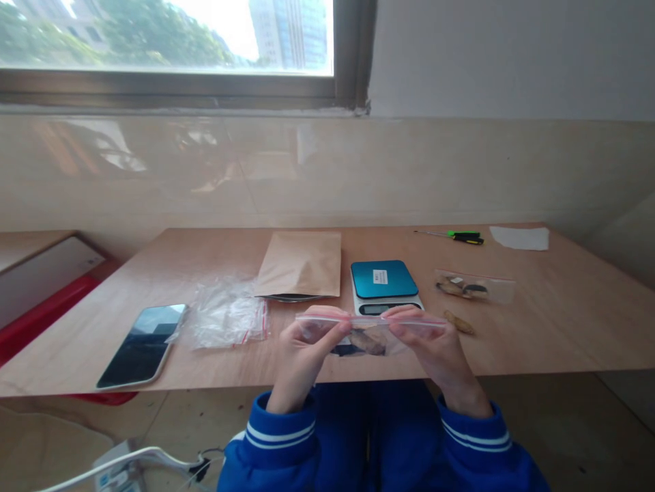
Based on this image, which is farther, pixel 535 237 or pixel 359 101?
pixel 535 237

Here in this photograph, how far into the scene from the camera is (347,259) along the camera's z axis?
1.843 ft

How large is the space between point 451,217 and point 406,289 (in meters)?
0.38

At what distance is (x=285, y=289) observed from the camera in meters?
0.44

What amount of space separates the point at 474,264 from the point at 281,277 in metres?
0.48

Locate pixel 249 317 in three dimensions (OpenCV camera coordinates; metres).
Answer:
(-0.143, 0.176, 0.415)

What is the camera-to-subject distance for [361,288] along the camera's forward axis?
444 millimetres

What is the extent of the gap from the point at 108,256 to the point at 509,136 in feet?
4.04

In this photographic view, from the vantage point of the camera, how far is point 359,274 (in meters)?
0.48

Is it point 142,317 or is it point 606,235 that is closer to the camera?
point 142,317

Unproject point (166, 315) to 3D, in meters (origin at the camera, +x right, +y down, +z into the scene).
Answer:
(-0.299, 0.174, 0.433)

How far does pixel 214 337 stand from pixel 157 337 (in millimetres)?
102

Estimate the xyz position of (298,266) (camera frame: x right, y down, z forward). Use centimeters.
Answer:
(-6.2, 6.1, 48.0)

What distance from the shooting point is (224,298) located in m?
0.45

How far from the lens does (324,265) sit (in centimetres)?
48.5

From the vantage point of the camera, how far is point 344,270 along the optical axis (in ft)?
1.70

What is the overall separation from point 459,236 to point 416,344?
0.53 metres

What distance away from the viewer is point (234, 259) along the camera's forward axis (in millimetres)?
601

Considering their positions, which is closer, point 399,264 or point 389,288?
point 389,288

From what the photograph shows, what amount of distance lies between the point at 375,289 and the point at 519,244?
1.605ft

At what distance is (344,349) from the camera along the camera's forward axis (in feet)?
0.79
